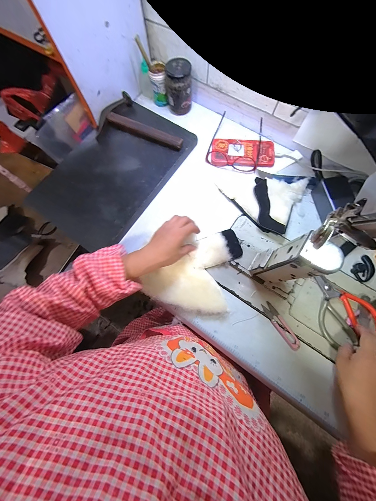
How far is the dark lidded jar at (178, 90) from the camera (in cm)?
45.9
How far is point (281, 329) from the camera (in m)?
0.360
